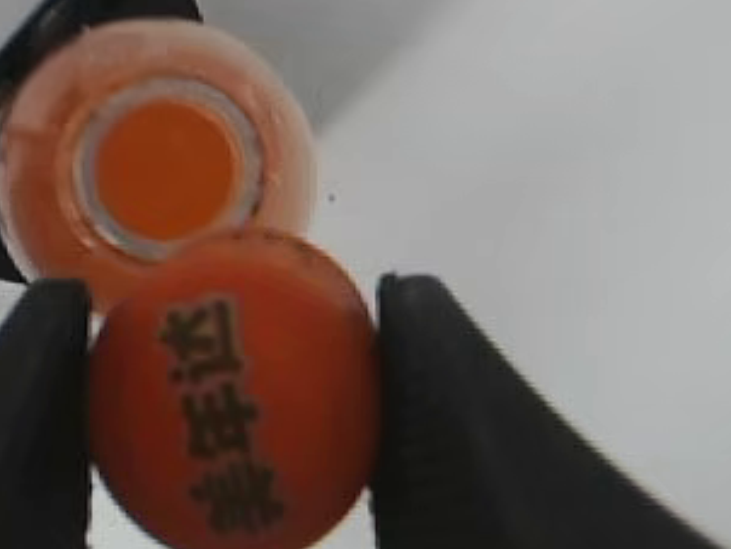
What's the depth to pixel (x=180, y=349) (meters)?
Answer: Approximately 0.105 meters.
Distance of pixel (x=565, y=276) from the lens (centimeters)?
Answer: I'd estimate 41.8 centimeters.
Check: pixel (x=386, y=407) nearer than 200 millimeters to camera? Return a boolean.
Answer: True
